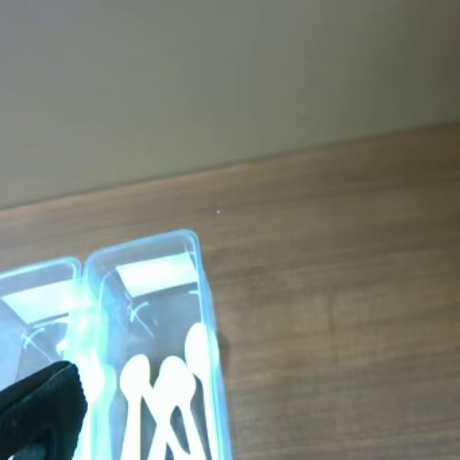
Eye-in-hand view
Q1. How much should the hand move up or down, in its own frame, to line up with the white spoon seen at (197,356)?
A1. Down 274 mm.

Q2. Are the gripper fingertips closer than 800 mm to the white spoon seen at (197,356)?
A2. Yes.

